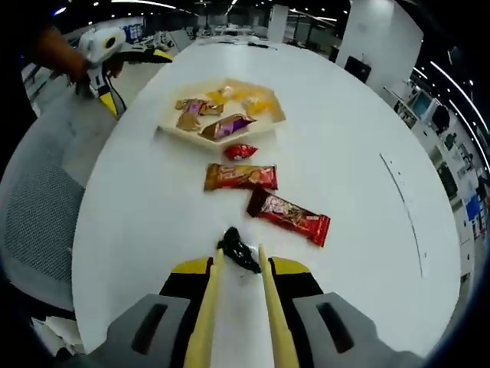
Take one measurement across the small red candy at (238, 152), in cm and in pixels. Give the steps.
True size ≈ 4.0 cm
Edge pixels: (223, 152), (255, 152)
Apparent size = 255 - 223 = 32 px
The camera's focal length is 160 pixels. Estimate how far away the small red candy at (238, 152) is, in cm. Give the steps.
Distance from the camera = focal length × true size / apparent size = 160 × 4.0 / 32 = 20.0 cm
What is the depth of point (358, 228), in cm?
17.0
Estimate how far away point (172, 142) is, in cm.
22.3
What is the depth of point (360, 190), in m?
0.203
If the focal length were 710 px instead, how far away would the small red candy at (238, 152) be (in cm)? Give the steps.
Distance from the camera = focal length × true size / apparent size = 710 × 4.0 / 32 = 88.8 cm
